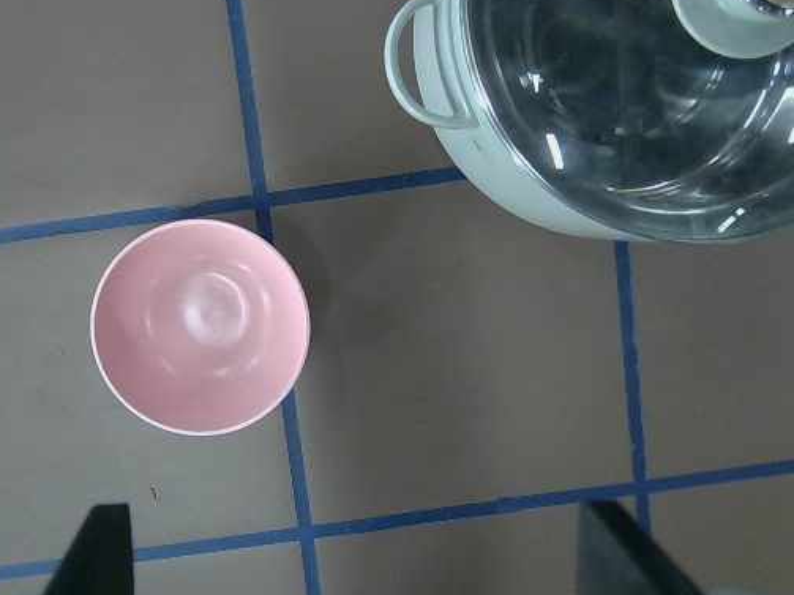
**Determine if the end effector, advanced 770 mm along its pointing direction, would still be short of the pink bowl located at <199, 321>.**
no

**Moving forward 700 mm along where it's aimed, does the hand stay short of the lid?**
no

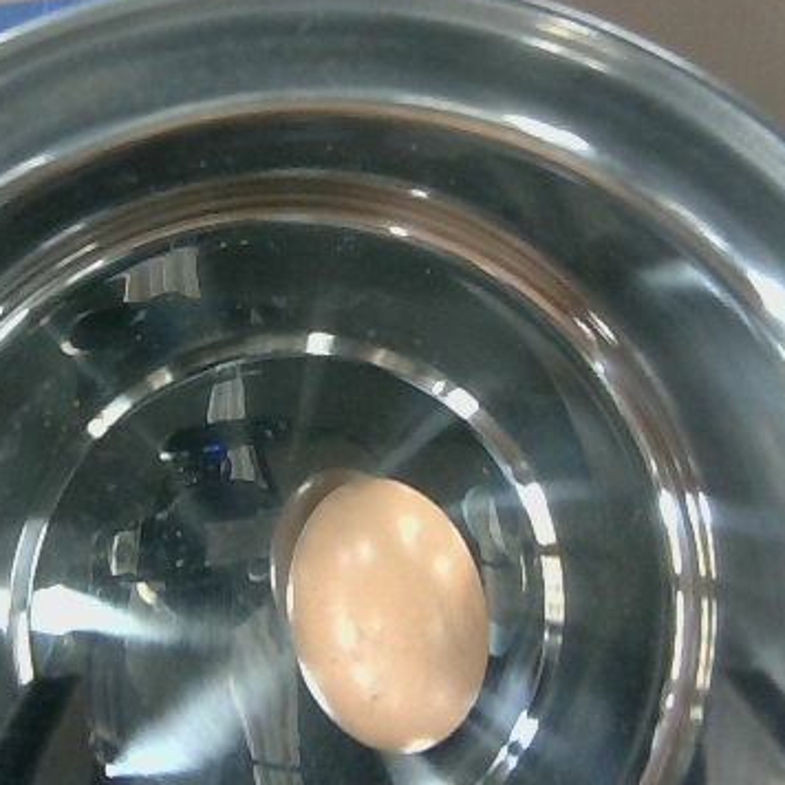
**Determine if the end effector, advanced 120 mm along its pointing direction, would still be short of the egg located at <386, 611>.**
no

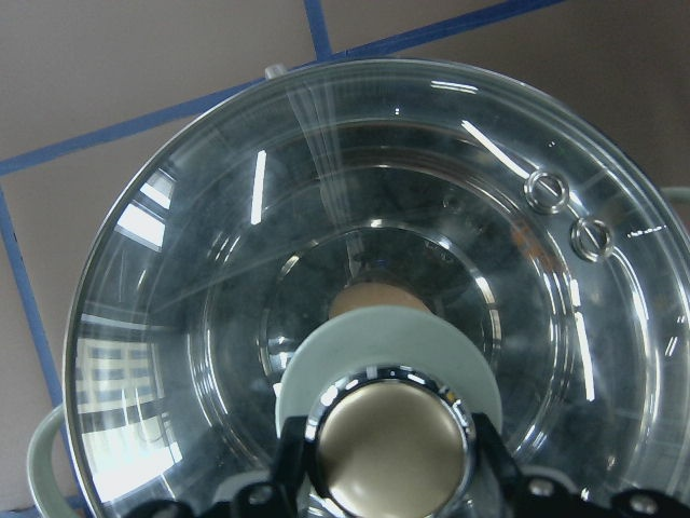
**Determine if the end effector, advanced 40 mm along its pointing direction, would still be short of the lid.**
yes

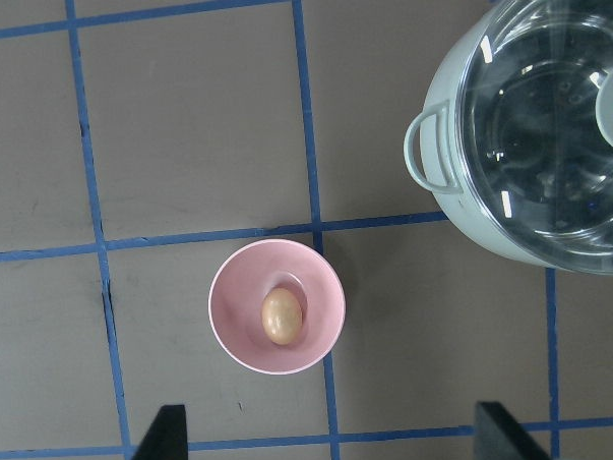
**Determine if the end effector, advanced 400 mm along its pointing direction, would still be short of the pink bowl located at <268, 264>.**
no

